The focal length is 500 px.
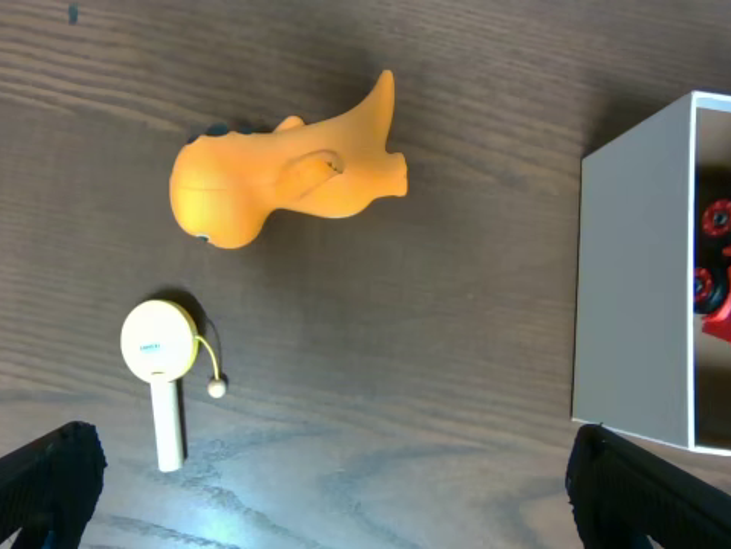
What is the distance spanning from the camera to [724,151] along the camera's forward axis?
0.331 meters

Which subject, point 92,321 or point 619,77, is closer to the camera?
point 92,321

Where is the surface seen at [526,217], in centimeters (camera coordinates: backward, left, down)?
(-35.9, -11.3, -4.0)

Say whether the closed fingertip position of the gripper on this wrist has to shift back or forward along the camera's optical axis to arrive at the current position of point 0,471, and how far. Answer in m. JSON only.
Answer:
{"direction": "back", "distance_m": 0.026}

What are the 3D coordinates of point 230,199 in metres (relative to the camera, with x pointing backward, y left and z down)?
(-0.268, 0.075, -0.042)

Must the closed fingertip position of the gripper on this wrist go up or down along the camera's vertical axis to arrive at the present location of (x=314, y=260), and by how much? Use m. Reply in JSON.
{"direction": "up", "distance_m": 0.043}

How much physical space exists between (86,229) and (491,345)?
27.9cm

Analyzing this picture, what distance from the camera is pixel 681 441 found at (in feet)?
0.802

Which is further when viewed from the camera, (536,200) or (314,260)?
(536,200)

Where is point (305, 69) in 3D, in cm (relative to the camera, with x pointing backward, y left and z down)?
(-34.9, 4.3, -14.5)

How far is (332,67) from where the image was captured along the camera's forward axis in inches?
13.86

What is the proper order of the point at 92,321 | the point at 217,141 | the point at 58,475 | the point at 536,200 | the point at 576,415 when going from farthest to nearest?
the point at 536,200 > the point at 576,415 > the point at 92,321 > the point at 217,141 > the point at 58,475

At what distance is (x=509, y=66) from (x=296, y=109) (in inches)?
6.40

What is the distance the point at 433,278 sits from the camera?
342 millimetres

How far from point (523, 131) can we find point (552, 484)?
0.244 meters

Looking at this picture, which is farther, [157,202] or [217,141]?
[157,202]

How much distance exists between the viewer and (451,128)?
36.0 centimetres

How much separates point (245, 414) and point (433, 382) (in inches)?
4.87

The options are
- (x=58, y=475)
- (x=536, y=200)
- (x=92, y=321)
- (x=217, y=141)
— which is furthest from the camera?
(x=536, y=200)

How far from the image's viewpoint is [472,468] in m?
0.328

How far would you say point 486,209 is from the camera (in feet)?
1.165

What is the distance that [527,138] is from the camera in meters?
0.368

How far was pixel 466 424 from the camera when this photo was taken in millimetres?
331

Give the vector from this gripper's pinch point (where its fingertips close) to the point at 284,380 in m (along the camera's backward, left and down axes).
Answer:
(-0.221, 0.045, 0.034)

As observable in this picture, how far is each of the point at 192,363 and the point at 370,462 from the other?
130mm

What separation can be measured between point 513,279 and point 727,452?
150mm

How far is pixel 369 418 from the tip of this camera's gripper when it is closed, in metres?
0.234
